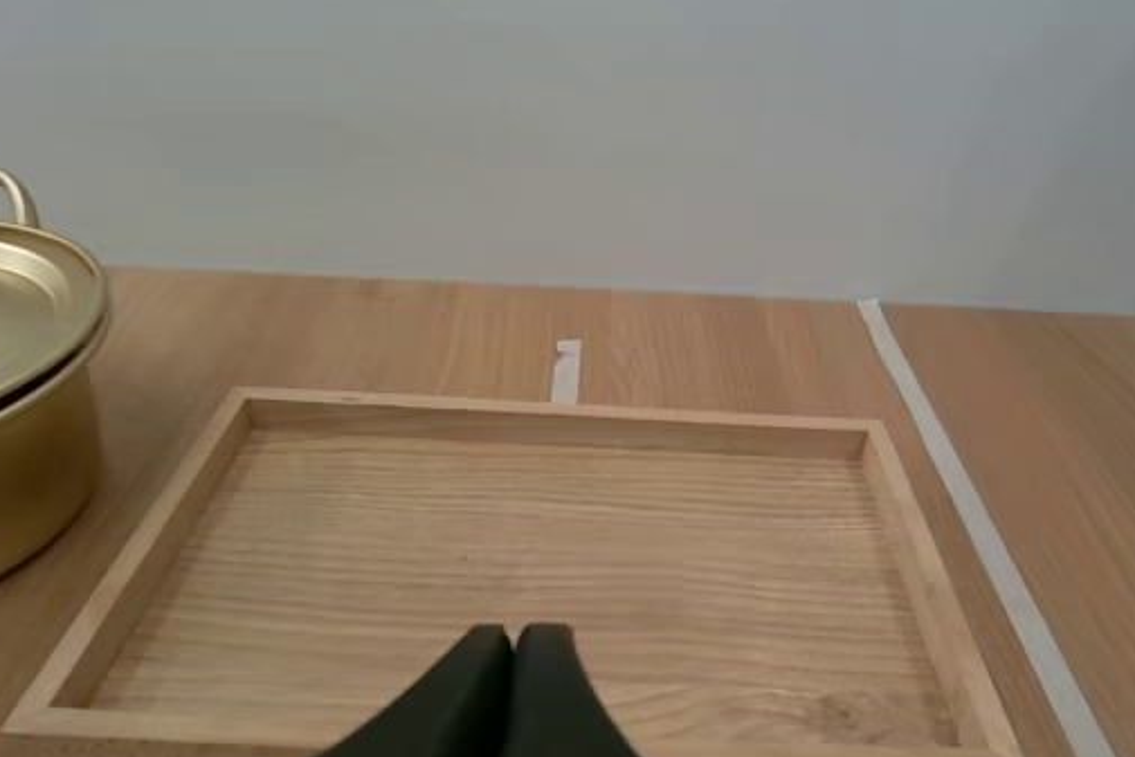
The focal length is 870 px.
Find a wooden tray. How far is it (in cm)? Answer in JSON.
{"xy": [742, 571], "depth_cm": 29.8}
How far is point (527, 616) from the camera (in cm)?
27.7
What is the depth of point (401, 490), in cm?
32.3
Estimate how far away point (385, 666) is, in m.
0.258
